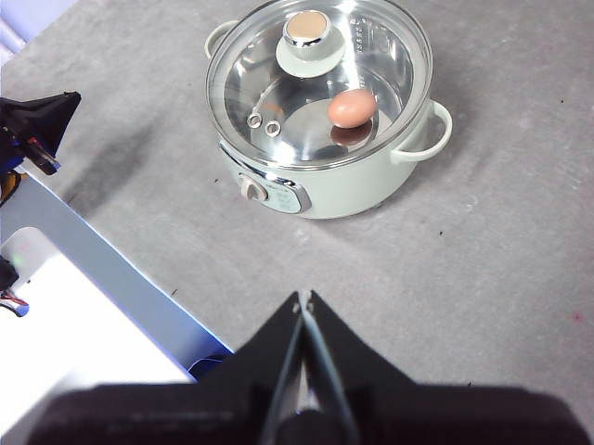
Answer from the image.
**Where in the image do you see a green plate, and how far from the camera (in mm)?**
Can't see any green plate

**How far does point (61, 43) lie from the point of view of this shot? Roughly is fine.**
~728 mm

**Work out how far point (560, 219) is from the camera's viewpoint. Roughly is fine.**
~477 mm

**Locate an egg with one point.**
(352, 108)

